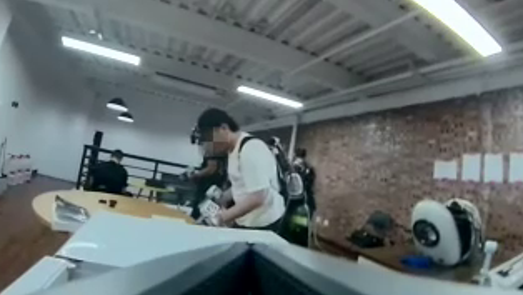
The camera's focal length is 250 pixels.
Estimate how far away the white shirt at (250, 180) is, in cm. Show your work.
Actual size ≈ 25.7 cm
Endpoints: (231, 184), (277, 175)
Apparent size = √((277 − 231)² + (184 − 175)²) = 47 px
Depth = focal length × actual size ÷ apparent size = 250 × 25.7 ÷ 47 = 136.7 cm
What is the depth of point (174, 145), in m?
5.08
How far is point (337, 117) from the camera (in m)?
4.41
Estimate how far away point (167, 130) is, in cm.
504.5
